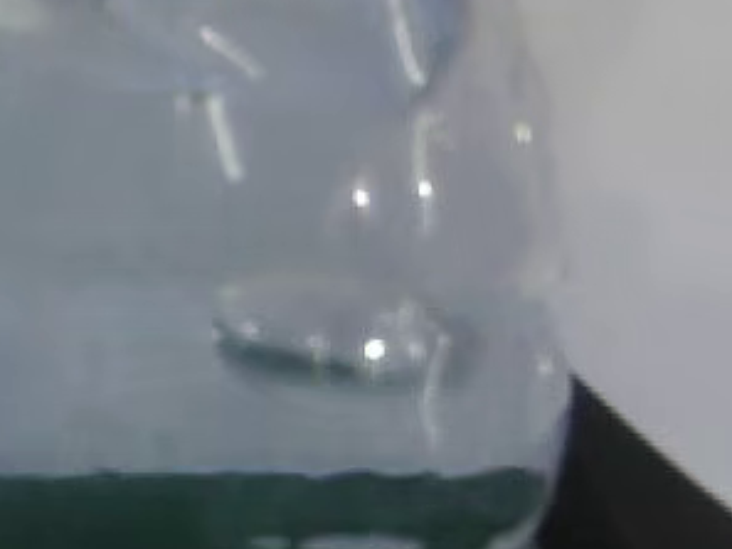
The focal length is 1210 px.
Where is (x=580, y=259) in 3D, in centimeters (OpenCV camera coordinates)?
(4.1, -0.3, 24.6)

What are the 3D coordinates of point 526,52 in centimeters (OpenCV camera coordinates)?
(3.4, -4.7, 25.8)

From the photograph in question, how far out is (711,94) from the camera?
0.267 m

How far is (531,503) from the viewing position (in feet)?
0.349

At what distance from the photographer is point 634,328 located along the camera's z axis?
0.803 ft

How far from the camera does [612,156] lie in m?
0.256

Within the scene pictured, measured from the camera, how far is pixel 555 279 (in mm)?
244

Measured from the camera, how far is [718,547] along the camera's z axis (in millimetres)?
89

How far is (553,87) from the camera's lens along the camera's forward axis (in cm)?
25.7

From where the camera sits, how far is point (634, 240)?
0.823 ft

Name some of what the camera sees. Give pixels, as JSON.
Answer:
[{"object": "bottle", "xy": [237, 126]}]
